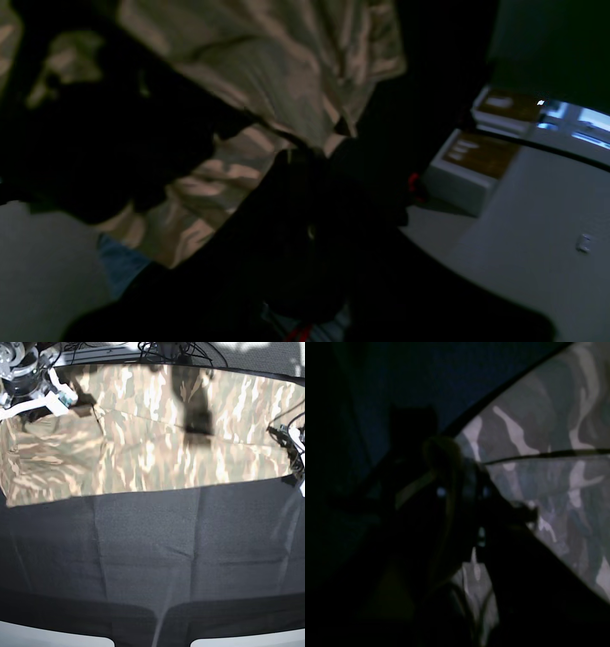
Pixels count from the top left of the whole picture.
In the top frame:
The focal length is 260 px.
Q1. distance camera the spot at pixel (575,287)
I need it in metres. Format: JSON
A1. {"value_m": 1.166}

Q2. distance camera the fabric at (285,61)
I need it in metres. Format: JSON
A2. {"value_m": 0.201}

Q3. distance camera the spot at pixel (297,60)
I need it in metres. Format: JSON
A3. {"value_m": 0.208}

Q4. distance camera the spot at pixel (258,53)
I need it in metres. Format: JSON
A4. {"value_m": 0.184}

